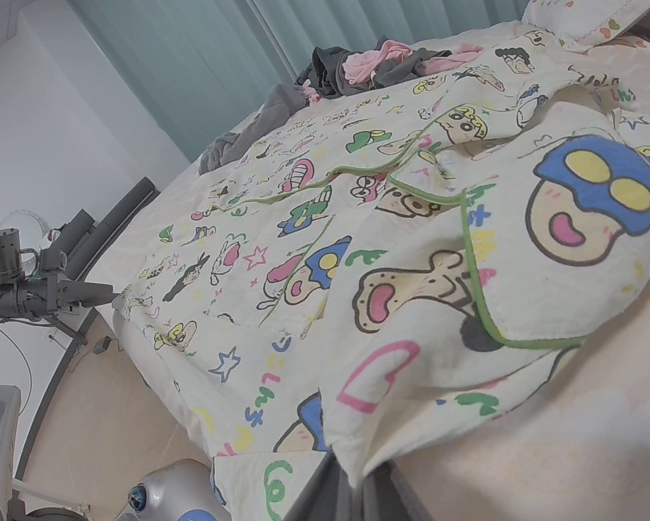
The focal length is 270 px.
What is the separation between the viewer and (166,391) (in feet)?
0.567

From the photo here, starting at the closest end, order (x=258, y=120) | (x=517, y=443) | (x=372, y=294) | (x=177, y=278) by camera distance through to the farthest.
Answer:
(x=517, y=443), (x=372, y=294), (x=177, y=278), (x=258, y=120)

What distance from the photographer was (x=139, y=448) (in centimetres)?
72.3

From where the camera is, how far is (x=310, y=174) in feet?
0.923

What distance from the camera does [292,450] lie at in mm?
101

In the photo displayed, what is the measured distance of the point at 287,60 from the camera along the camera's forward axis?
153.2 cm

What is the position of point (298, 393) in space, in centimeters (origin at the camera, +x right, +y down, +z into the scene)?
(-1.2, 5.7, 10.6)

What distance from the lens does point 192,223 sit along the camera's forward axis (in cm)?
36.2

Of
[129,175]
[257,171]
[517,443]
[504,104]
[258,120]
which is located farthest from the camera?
[129,175]

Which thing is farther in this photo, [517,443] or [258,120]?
[258,120]

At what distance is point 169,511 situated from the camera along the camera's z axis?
0.822 ft

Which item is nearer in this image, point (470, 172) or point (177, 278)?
point (470, 172)

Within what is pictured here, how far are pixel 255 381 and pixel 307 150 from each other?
31.7 cm

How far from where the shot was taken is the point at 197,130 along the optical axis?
7.490 feet

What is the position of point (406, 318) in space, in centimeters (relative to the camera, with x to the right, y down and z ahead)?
(2.9, 2.0, 9.0)

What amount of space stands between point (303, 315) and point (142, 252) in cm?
50.5

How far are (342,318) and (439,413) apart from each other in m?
0.053

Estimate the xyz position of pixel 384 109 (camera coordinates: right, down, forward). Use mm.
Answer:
(76, -205, 337)

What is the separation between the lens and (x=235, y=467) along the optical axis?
9.6cm

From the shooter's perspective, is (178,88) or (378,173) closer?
(378,173)

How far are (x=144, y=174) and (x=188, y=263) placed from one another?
2752mm

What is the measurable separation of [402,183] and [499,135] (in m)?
0.093

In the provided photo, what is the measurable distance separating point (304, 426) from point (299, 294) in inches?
2.68
